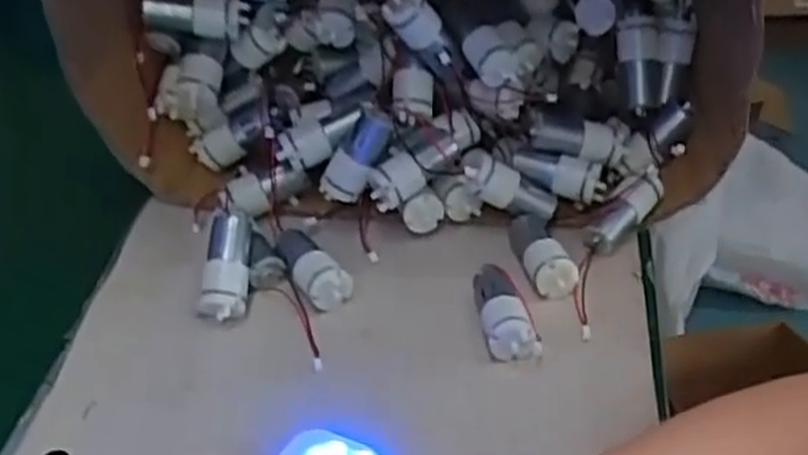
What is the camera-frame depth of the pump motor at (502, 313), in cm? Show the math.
Opposite edges: (486, 263), (518, 360)
Real size across the line of sight ≈ 5.9 cm
Size in pixels = √((518 − 486)² + (360 − 263)²) = 102 px
Focal length ≈ 860 px
Depth = focal length × real size ÷ size in pixels = 860 × 5.9 ÷ 102 = 49.7 cm
